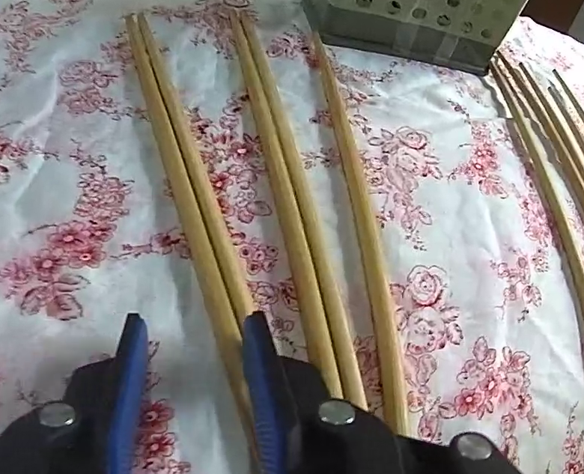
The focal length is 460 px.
The camera depth at the spot at x=528, y=40 is 36.1 centimetres.
The estimated depth of the spot at x=393, y=25 from the camera is 24.2 centimetres.
Of the spot at x=87, y=0 and the spot at x=455, y=450, the camera is farther from the spot at x=87, y=0.
The estimated distance from the spot at x=528, y=40 to the spot at x=87, y=0 is 37.2 centimetres.
Along the camera's viewing axis, the spot at x=203, y=335 is 13.5 centimetres out.
The spot at x=132, y=199 lies at roughly 15.4 centimetres from the camera.
A string stretched from the spot at x=132, y=199 to the spot at x=203, y=335 would measure 5.5 centimetres.
